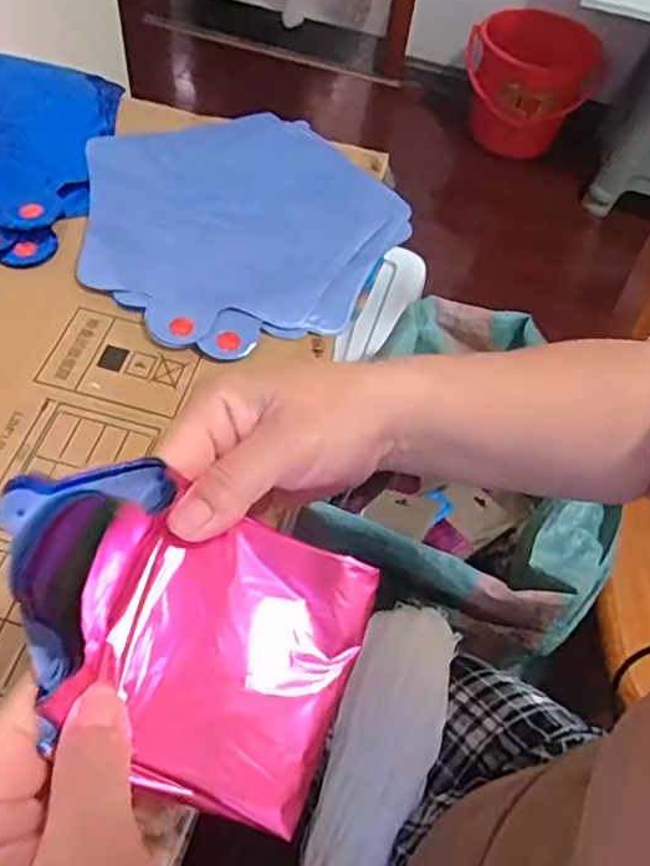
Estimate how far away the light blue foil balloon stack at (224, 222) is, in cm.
52.5
